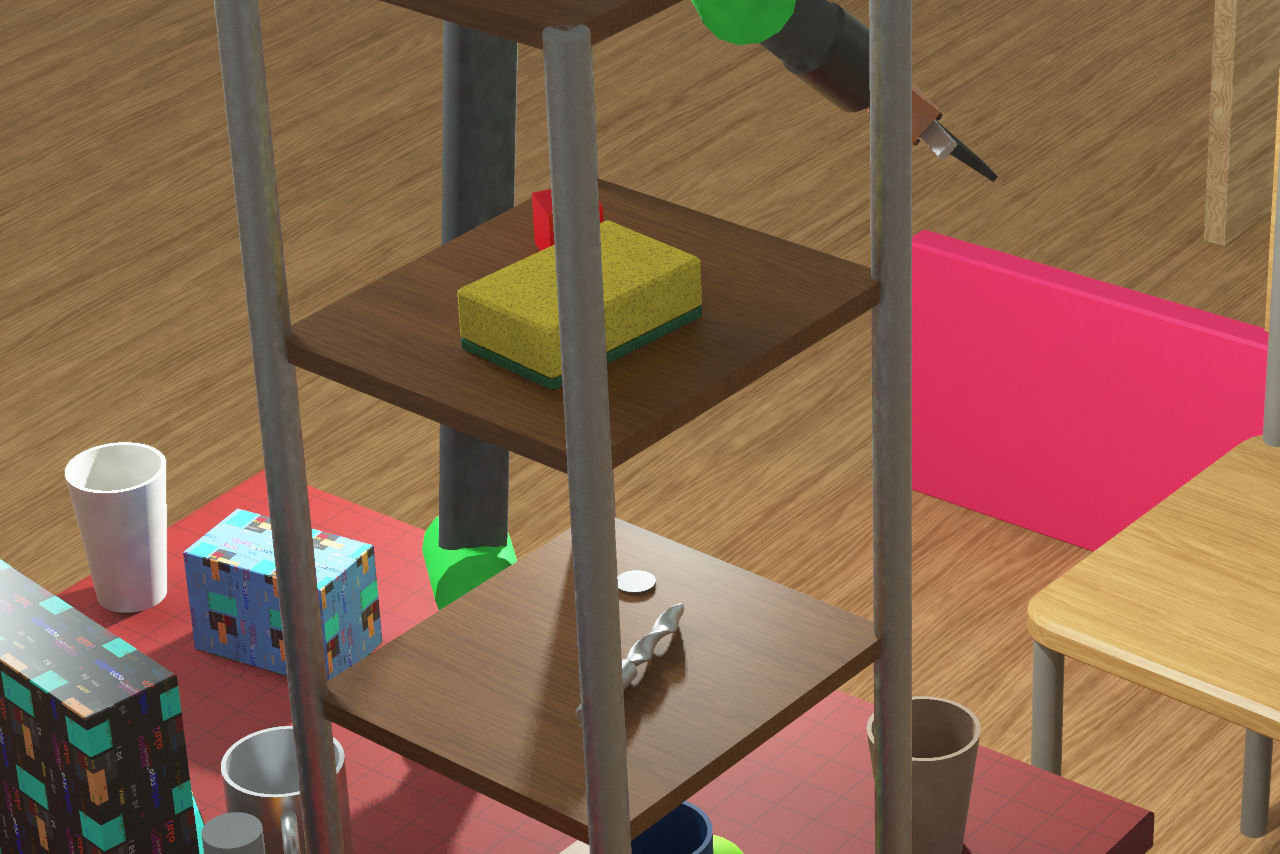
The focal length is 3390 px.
Operator: What's the 3D distance the box at (x=250, y=598) to the spot at pixel (x=876, y=255)? Use feet.
Robot: As the crow flies, the box at (x=250, y=598) to the spot at pixel (x=876, y=255) is 2.3 ft.
Operator: Camera distance of the sponge at (x=526, y=304)? Use feet.
Robot: The camera is separated from the sponge at (x=526, y=304) by 5.7 ft.
Operator: between the box at (x=250, y=598) and the spot at pixel (x=300, y=198) which is further from camera
Robot: Of the box at (x=250, y=598) and the spot at pixel (x=300, y=198), the one sitting further away is the spot at pixel (x=300, y=198).
Operator: Guess how far the cup at (x=122, y=522) is from the lens. Use feet.
Robot: The cup at (x=122, y=522) appears at a camera distance of 7.8 ft.
Operator: distance from camera to the coin at (x=636, y=582)? Use feet.
Robot: From the lens, the coin at (x=636, y=582) is about 6.5 ft away.
